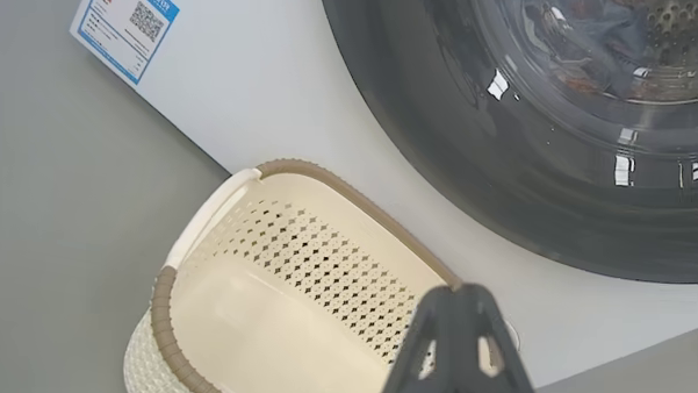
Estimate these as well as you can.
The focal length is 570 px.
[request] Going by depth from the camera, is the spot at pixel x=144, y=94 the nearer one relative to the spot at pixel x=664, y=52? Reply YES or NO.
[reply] NO
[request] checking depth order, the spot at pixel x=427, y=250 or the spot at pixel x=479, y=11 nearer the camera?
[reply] The spot at pixel x=479, y=11
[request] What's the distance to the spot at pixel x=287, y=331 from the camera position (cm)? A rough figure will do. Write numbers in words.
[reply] Fifty-seven centimetres
